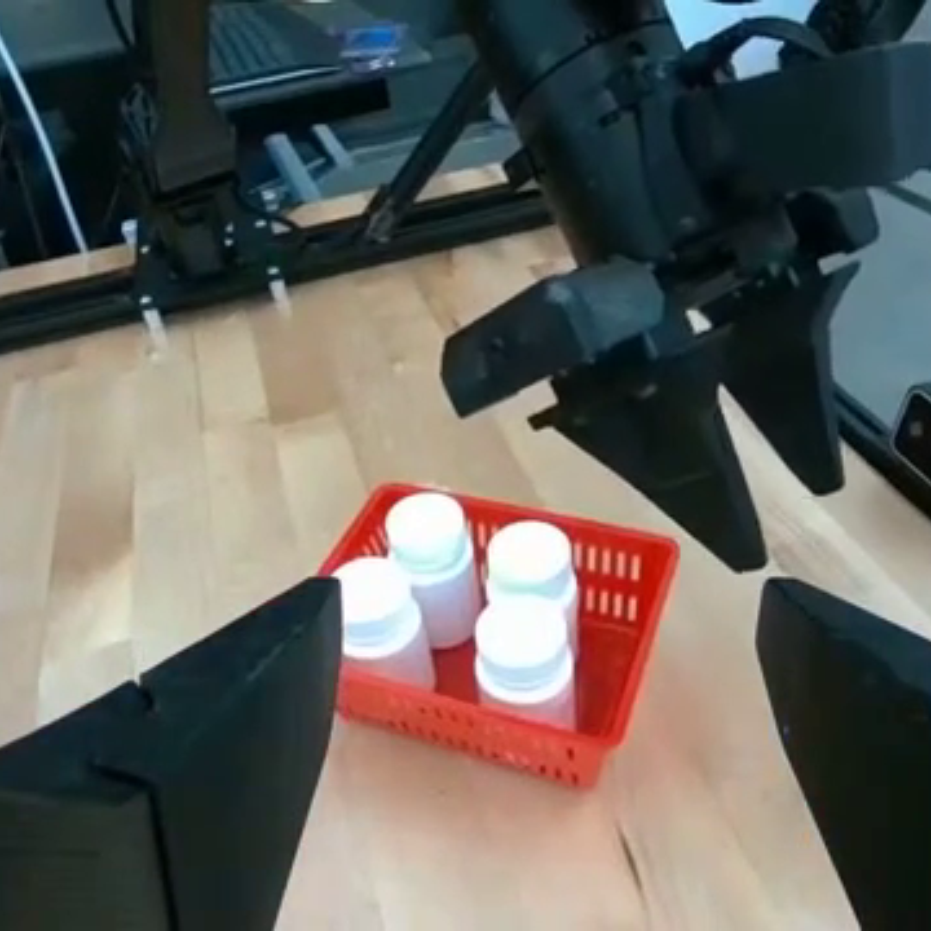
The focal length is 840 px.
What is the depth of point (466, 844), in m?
0.345
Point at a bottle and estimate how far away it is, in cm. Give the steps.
Pixel: (430, 541)
Opposite edges: (416, 494), (458, 646)
Apparent size = √((458 - 416)² + (646 - 494)²) = 158 px
Real size ≈ 7.8 cm
Distance = focal length · real size / apparent size = 840 · 7.8 / 158 = 41.5 cm
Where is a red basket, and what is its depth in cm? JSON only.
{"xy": [624, 557], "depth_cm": 39.6}
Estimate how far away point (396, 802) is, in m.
0.362
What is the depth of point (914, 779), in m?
0.083
